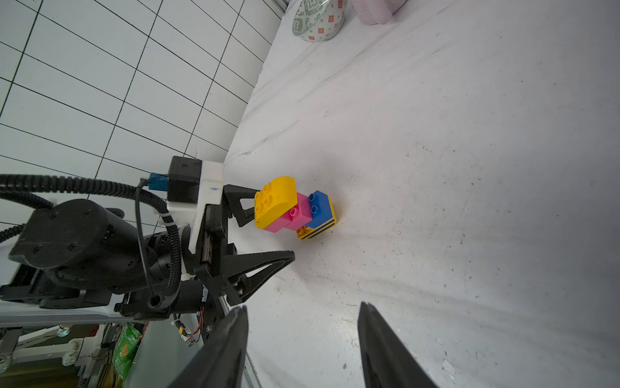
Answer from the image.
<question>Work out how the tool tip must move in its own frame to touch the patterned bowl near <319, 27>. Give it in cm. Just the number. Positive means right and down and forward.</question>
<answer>[2.8, -15.9, 38.4]</answer>
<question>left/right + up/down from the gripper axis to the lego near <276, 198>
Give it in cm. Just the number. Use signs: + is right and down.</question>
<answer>[-2.8, 2.0]</answer>
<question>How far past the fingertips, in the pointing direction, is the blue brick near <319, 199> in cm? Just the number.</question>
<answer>17.3</answer>
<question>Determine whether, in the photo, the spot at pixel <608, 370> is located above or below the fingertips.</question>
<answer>below</answer>
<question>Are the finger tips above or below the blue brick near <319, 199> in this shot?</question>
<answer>below</answer>
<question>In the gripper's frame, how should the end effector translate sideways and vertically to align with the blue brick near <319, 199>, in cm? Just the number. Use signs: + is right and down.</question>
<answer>[2.1, 3.7]</answer>
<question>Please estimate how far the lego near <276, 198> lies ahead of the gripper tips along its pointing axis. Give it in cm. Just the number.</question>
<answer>14.3</answer>
